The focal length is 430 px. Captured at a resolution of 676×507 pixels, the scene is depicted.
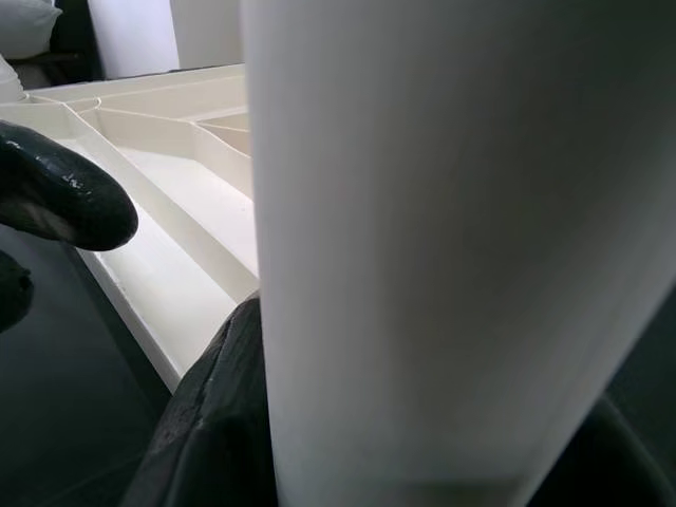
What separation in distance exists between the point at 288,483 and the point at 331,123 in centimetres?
5.1

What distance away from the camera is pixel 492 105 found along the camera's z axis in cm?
4.0

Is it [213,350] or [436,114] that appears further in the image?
[213,350]

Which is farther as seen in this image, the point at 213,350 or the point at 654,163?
the point at 213,350

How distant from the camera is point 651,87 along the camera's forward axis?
3.8cm

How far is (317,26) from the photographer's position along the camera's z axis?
4.4 cm

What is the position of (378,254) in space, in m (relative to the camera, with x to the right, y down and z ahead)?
(0.005, 0.001, 0.051)

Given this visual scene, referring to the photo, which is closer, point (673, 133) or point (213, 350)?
point (673, 133)

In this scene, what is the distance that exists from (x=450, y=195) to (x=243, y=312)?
0.140 feet

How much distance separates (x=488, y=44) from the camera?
39 mm

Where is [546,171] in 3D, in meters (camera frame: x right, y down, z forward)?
(0.021, -0.008, 0.043)

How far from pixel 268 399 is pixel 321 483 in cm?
1.4

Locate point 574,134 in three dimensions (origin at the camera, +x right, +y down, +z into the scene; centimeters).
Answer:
(2.3, -1.1, 4.1)

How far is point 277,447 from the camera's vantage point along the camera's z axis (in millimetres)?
62

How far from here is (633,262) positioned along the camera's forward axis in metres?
0.051

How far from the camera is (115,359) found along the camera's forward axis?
6.87 inches

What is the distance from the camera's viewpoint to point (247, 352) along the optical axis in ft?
0.211

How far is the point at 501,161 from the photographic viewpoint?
1.68 inches

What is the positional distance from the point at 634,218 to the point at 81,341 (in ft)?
0.652

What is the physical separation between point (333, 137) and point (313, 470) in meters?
0.045
